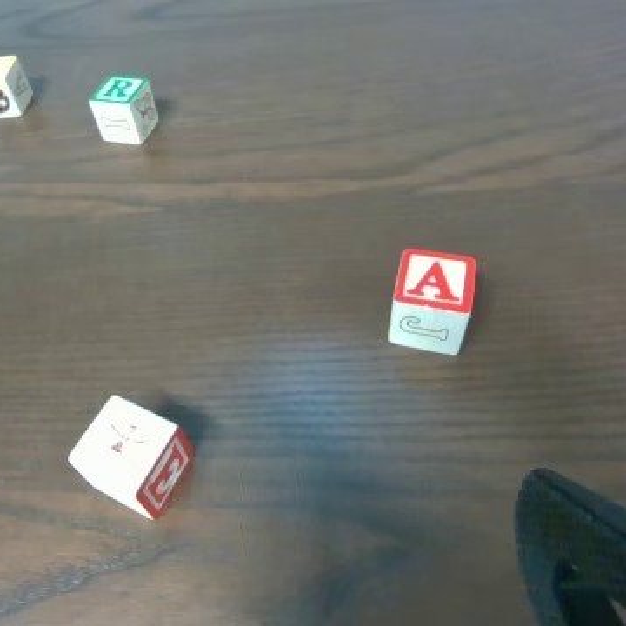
Given the gripper's current pointing direction, how far ahead of the fingertips is the cube near [433, 296] in mm?
Answer:
~133 mm.
How should I move, left or right, to get my gripper in line with the cube near [433, 296]?
Answer:
Right.
